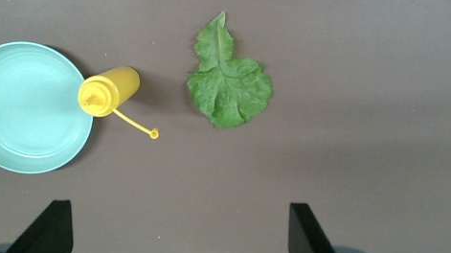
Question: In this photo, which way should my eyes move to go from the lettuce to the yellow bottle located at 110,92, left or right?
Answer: Left

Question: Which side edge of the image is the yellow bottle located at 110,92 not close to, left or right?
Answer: Right

